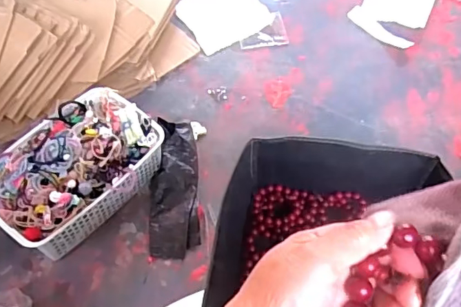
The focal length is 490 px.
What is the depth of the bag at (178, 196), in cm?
90.0
